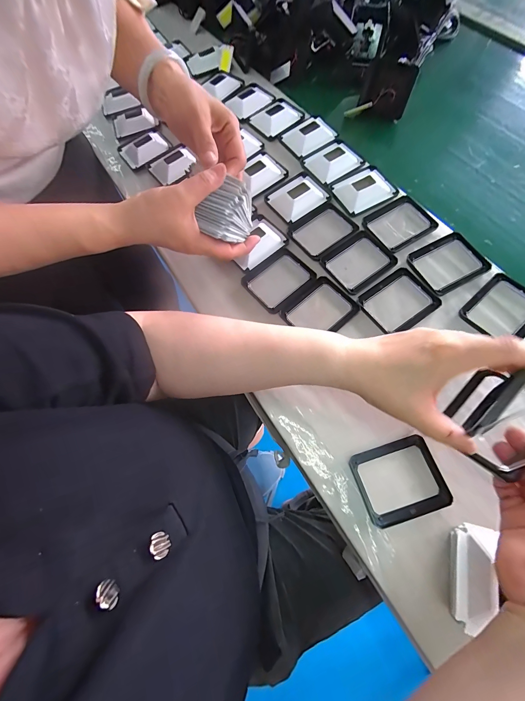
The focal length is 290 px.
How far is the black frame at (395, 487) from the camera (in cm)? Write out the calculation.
Endpoints: (361, 496), (437, 467)
Real size ≈ 8.1 cm
Size in the image = √((437 − 361)² + (496 − 467)²) = 81 px
Distance from the camera = focal length × real size ÷ size in the image = 290 × 8.1 ÷ 81 = 29.0 cm
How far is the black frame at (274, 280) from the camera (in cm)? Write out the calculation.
Endpoints: (254, 298), (298, 258)
Real size ≈ 7.8 cm
Size in the image = √((298 − 254)² + (298 − 258)²) = 59 px
Distance from the camera = focal length × real size ÷ size in the image = 290 × 7.8 ÷ 59 = 38.3 cm
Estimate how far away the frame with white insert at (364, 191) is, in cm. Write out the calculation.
Endpoints: (339, 203), (385, 179)
Real size ≈ 7.5 cm
Size in the image = √((385 − 339)² + (203 − 179)²) = 52 px
Distance from the camera = focal length × real size ÷ size in the image = 290 × 7.5 ÷ 52 = 41.8 cm
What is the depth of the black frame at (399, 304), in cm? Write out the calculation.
Endpoints: (373, 320), (421, 283)
Real size ≈ 7.5 cm
Size in the image = √((421 − 373)² + (320 − 283)²) = 61 px
Distance from the camera = focal length × real size ÷ size in the image = 290 × 7.5 ÷ 61 = 35.7 cm
